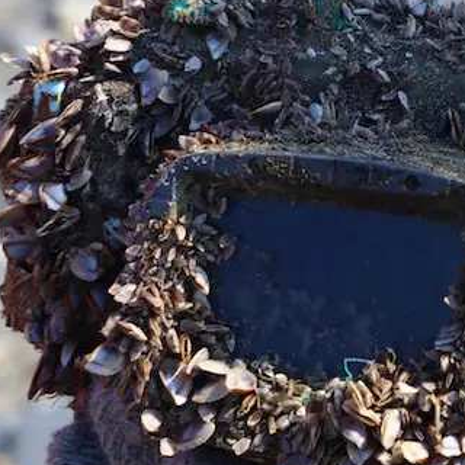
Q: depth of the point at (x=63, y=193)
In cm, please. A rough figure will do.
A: 46 cm
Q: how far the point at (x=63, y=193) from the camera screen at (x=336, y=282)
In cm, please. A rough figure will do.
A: 7 cm
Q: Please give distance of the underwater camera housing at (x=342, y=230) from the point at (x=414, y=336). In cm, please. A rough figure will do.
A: 3 cm
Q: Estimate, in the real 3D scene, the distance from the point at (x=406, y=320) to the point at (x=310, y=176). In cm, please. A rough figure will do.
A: 4 cm
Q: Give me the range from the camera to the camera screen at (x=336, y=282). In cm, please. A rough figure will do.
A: 45 cm
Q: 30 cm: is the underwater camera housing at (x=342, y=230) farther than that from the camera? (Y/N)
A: Y
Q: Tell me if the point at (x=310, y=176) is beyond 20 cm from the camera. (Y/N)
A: Y
